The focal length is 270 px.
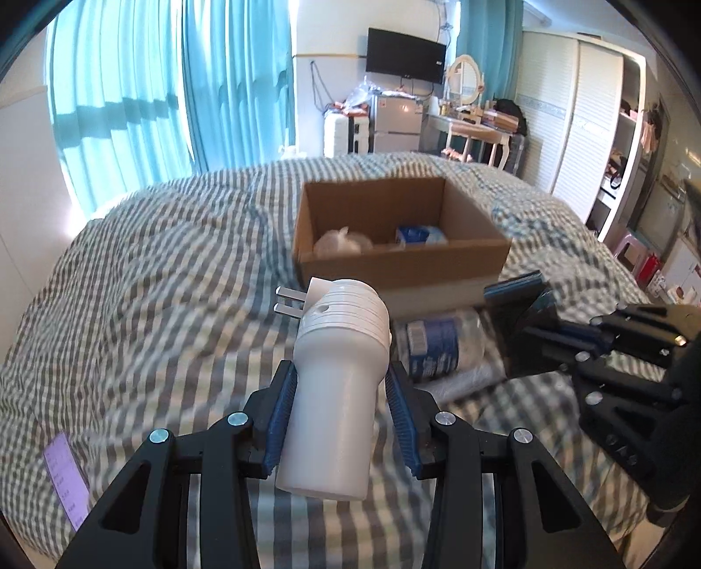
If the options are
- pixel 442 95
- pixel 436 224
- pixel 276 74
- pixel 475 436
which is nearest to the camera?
pixel 475 436

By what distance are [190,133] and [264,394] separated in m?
2.416

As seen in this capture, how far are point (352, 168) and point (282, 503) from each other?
0.659 m

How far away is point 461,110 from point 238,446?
8.736ft

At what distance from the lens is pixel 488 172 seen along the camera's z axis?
721mm

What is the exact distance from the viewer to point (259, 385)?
0.182 metres

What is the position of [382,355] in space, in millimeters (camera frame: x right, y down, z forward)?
(13, 29, 107)

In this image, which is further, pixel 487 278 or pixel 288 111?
pixel 288 111

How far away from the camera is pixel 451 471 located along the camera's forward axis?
53 millimetres

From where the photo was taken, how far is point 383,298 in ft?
0.845

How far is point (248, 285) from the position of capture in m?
0.314

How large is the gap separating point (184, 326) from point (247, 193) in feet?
1.374

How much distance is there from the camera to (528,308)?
13.6 centimetres

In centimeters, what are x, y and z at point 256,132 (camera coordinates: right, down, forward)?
(-79.2, -132.6, 195.7)

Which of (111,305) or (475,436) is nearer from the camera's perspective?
(475,436)

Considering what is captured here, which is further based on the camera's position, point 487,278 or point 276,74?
point 276,74

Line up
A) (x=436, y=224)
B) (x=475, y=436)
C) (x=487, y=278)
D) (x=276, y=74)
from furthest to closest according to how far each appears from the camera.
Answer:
(x=276, y=74), (x=436, y=224), (x=487, y=278), (x=475, y=436)

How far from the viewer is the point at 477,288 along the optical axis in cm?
27.2

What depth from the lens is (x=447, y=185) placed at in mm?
370

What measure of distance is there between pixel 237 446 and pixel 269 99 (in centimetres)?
246.1

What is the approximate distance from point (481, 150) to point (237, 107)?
2299mm

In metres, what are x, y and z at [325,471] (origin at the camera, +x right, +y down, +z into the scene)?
(-0.007, 0.057, 0.068)

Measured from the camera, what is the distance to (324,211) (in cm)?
38.5
